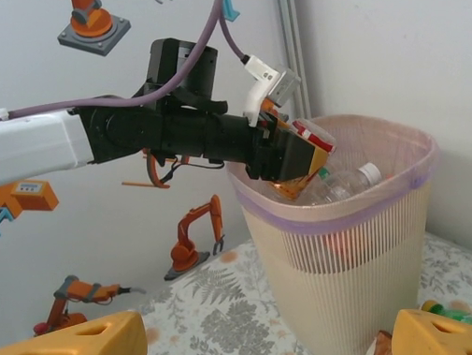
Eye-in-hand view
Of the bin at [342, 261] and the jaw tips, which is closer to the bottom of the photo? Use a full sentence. The jaw tips are closer to the bottom edge than the bin at [342, 261].
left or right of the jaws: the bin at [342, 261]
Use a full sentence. Relative to the end effector, the bin falls on the right.
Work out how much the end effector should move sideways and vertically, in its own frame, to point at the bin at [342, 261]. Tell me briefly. The gripper should go 8.8 centimeters right and 19.1 centimeters down.
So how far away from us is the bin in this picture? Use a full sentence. The distance from the camera to the bin is 43.5 centimeters.
